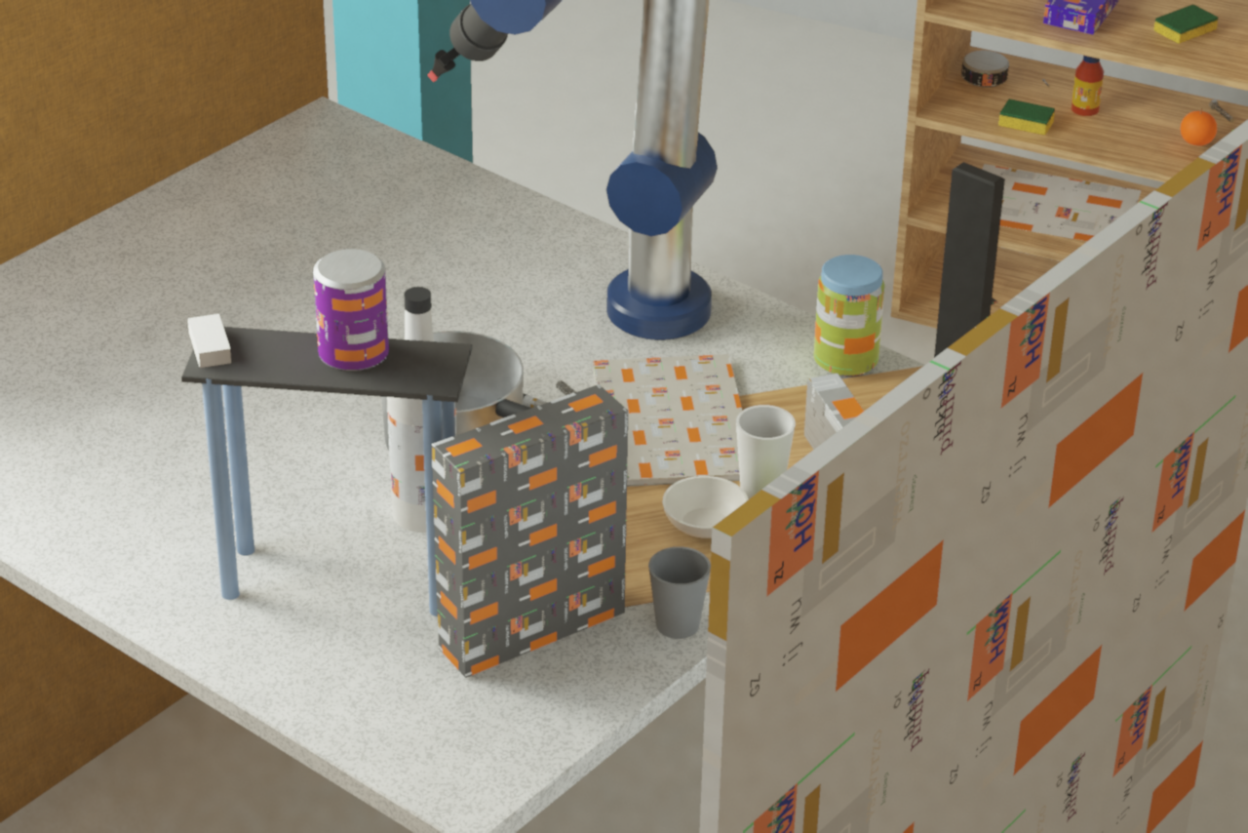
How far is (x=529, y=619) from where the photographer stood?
2.95 metres

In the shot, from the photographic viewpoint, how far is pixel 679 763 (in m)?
4.15

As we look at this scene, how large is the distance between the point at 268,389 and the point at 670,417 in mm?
497

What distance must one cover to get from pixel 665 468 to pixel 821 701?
0.77 m

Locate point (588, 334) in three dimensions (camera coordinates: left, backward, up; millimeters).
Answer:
(45, -3478, 104)

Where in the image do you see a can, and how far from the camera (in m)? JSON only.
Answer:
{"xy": [351, 309], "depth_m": 2.829}

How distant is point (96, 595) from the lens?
304.2 centimetres

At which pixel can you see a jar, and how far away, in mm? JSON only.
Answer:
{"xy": [849, 315], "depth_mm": 3348}

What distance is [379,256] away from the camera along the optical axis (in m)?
3.62

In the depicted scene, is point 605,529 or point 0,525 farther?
point 0,525

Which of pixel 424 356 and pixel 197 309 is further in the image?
pixel 197 309

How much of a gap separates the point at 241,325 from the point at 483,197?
43.5 centimetres

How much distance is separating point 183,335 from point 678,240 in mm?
635

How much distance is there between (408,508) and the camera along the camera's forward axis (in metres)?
3.13

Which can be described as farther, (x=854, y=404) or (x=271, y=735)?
(x=854, y=404)

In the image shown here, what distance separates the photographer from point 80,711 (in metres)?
4.08

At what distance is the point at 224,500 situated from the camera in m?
2.96

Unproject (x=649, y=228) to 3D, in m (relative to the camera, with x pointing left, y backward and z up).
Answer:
(-0.032, -3.383, 0.231)

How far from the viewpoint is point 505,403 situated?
318.5 centimetres
